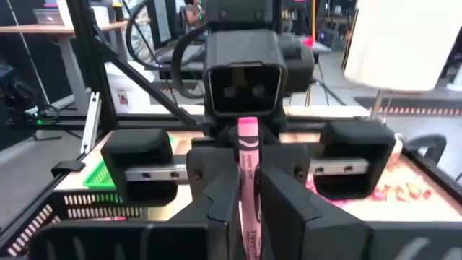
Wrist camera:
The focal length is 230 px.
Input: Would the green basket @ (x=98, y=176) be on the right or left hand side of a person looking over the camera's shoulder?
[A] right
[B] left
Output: B
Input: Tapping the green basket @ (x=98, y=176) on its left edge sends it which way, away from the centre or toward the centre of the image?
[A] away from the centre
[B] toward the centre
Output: B
